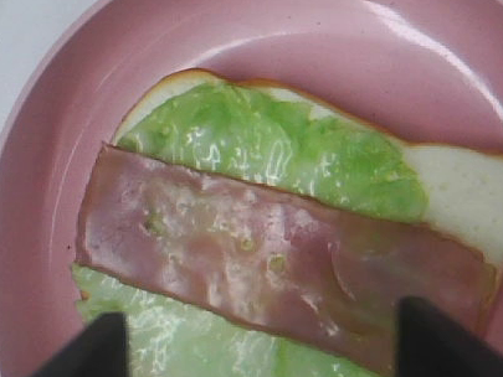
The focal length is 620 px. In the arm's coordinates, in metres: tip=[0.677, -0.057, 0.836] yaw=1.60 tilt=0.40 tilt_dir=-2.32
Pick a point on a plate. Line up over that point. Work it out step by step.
Plate: pixel (365, 20)
Where the gripper would land: (311, 276)
Error right in the image ≈ 0.011 m
Error up in the image ≈ 0.081 m
Image right, in the arm's axes = (cos(yaw), sin(yaw)) = (cos(1.60), sin(1.60)) = (-0.029, 1.000)
Image up, in the arm's axes = (-sin(yaw), cos(yaw)) = (-1.000, -0.029)
Move = error right × image right + error up × image up = 0.011 × (-0.029, 1.000) + 0.081 × (-1.000, -0.029) = (-0.081, 0.009) m
New position = tip + move = (0.677, -0.057) + (-0.081, 0.009) = (0.596, -0.048) m
Length of the move = √((-0.081)² + 0.009²) = 0.081 m
Already lined up (within 0.02 m)? 0.081 ≥ 0.02, so no
